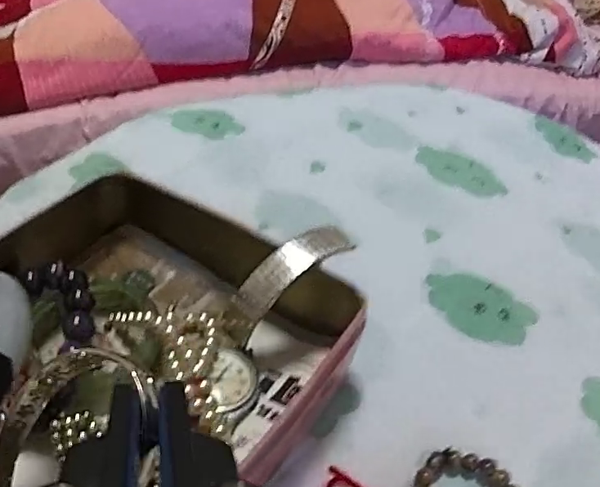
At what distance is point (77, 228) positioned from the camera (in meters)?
0.239

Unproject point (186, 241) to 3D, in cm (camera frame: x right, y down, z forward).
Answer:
(-5.7, -0.1, 24.6)

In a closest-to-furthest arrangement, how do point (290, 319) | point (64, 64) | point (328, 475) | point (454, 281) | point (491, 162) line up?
point (328, 475), point (290, 319), point (454, 281), point (491, 162), point (64, 64)

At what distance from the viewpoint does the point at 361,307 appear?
0.193 m

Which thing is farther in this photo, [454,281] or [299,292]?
[454,281]

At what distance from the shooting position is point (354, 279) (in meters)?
0.265

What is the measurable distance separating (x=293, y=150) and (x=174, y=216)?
5.16 inches

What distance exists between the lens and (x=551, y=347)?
0.239 metres

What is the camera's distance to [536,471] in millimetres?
189

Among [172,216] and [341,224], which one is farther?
[341,224]

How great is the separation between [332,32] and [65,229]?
2.343ft

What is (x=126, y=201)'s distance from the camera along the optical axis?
254mm

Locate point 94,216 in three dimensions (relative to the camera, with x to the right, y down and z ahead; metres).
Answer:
(-0.107, -0.015, 0.247)

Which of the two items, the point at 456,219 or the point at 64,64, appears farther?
the point at 64,64

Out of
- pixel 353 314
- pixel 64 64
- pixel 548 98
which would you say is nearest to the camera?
pixel 353 314

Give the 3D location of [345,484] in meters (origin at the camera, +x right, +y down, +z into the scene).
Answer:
(0.023, 0.092, 0.181)

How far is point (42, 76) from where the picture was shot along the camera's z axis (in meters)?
0.675

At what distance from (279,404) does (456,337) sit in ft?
0.324

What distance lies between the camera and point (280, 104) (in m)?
0.393

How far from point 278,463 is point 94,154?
0.246 metres

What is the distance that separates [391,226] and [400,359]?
93 mm

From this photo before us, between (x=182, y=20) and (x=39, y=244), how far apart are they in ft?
2.096

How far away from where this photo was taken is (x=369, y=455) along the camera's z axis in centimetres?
19.3
